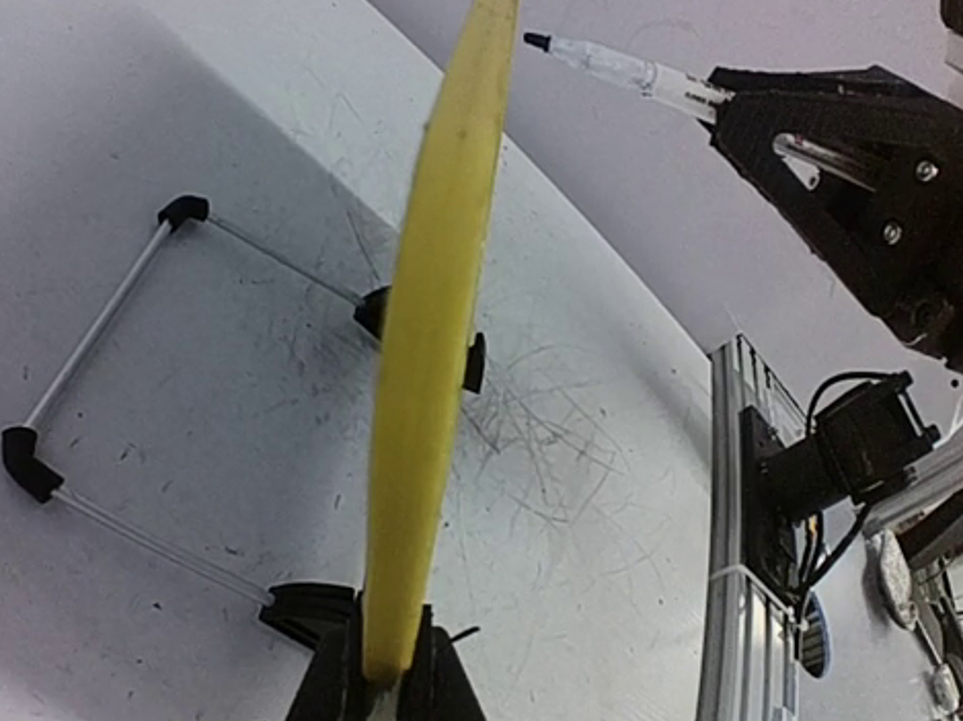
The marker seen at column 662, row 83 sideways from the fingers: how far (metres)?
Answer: 0.071 to the right
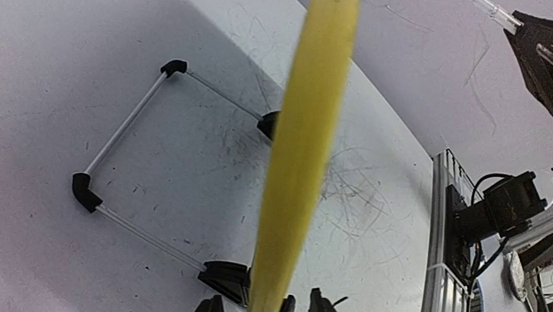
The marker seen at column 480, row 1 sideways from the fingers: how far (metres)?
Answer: 0.124 to the right
